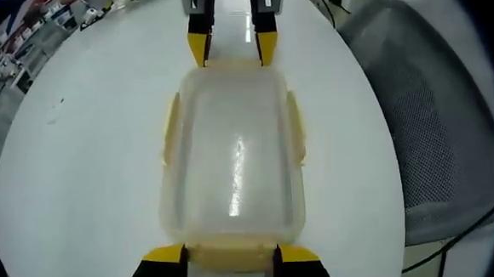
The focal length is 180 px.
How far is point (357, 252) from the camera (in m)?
0.14
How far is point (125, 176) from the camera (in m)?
0.17
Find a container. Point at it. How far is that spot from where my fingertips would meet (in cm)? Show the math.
Where the fingertips would meet: pixel (234, 230), depth ≈ 12.4 cm
Container: pixel (234, 202), depth ≈ 14.9 cm
Ahead = object depth - fingertip depth = 14.9 - 12.4 = 2.5 cm
Right of the fingertips ≈ -0.1 cm
Down from the fingertips ≈ -1.6 cm
Straight-line distance = √(ahead² + right² + down²) = √(2.5² + (-0.1)² + (-1.6)²) = 3.0 cm
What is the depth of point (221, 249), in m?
0.10
